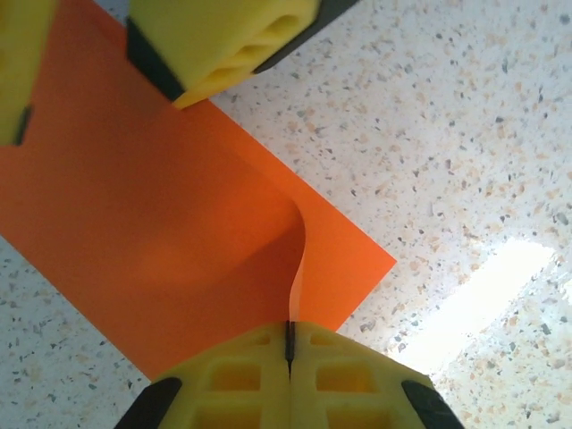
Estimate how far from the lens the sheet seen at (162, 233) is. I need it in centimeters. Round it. ~13 cm
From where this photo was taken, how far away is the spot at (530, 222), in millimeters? ~130 mm
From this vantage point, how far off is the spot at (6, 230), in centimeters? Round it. ~14 cm
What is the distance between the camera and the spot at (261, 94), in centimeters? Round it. ~14 cm
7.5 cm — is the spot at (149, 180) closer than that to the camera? nope
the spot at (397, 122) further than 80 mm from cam yep
